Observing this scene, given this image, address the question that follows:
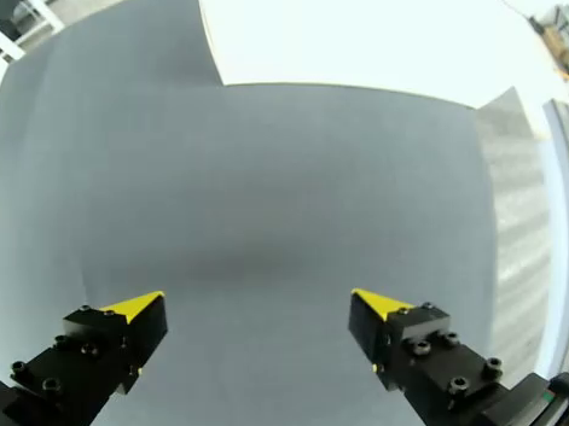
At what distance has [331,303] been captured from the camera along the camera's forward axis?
0.818 feet

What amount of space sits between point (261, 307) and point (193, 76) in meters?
0.275

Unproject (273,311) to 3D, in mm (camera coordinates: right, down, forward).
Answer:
(-9, 100, 245)

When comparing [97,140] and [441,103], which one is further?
[441,103]

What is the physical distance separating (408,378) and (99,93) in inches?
16.21

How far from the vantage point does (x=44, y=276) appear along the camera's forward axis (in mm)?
226

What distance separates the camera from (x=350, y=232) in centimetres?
25.8

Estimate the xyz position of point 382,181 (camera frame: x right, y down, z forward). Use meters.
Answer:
(0.108, -0.033, 0.266)

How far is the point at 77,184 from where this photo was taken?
24.3 cm

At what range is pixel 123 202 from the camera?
0.246 meters

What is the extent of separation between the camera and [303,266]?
0.252 meters

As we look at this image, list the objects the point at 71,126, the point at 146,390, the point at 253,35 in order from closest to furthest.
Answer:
1. the point at 253,35
2. the point at 146,390
3. the point at 71,126

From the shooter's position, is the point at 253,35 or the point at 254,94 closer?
the point at 253,35

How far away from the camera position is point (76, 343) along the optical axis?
56 mm

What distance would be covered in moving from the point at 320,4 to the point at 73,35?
1.530ft

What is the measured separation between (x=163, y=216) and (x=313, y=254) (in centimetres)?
16.0

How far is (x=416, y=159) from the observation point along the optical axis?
0.271 metres

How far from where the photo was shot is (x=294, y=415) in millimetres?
232

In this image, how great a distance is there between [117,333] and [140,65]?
34.0cm

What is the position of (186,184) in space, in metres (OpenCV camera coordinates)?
(-0.102, -0.030, 0.253)

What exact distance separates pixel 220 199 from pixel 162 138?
0.330ft

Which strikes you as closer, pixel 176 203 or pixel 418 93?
pixel 176 203

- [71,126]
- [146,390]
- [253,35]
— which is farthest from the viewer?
[71,126]
